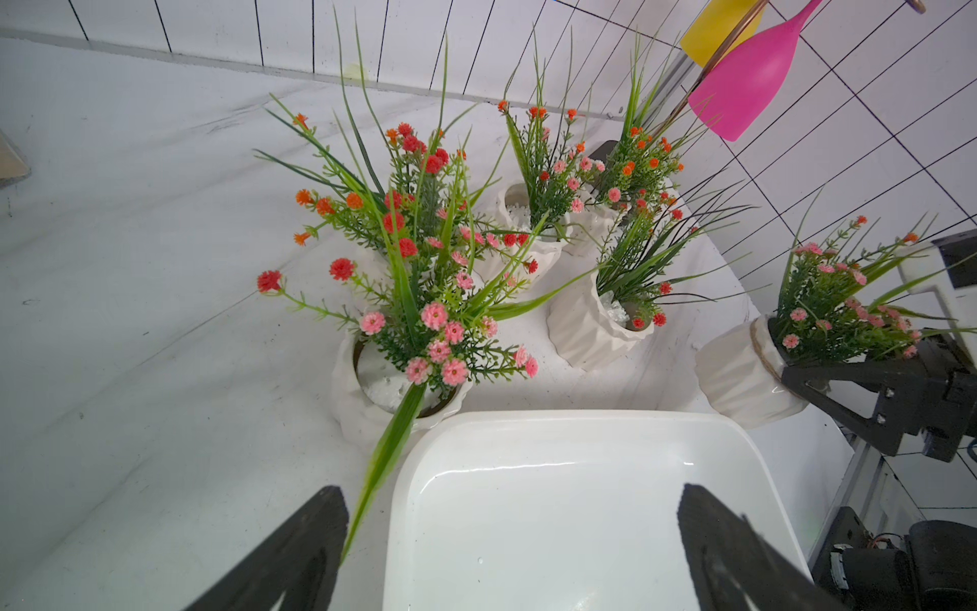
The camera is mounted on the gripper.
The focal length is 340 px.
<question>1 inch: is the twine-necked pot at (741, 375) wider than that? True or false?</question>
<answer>true</answer>
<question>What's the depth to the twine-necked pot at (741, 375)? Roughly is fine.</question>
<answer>The camera is 13 inches from the twine-necked pot at (741, 375).</answer>
